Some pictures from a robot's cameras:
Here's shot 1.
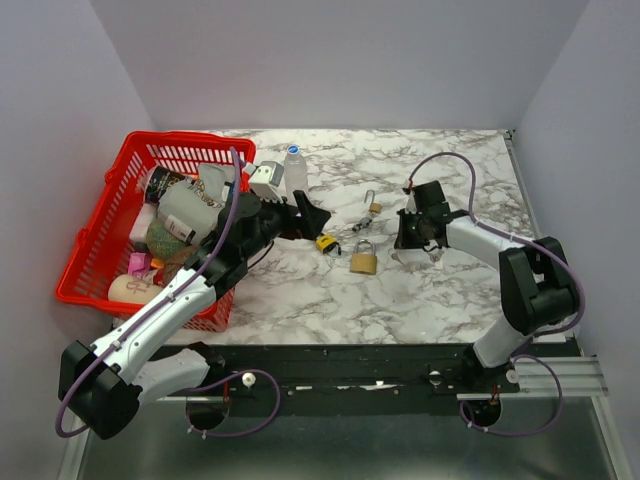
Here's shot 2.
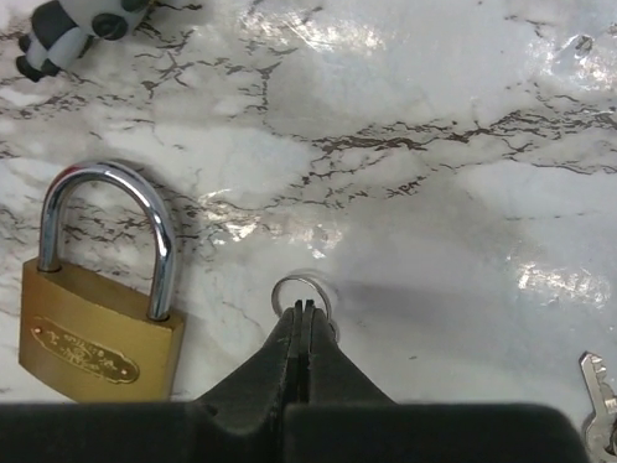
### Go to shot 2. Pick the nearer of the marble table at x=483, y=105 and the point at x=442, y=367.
marble table at x=483, y=105

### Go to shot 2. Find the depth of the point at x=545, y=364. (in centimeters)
15.2

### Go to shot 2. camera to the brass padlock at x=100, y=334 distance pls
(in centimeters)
18.2

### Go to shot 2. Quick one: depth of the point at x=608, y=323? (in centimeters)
14.3

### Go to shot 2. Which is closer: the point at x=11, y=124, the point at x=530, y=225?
point at x=530, y=225

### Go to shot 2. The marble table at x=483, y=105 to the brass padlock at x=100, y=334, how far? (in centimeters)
15.4

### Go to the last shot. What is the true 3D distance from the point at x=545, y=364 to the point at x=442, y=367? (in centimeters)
3.3

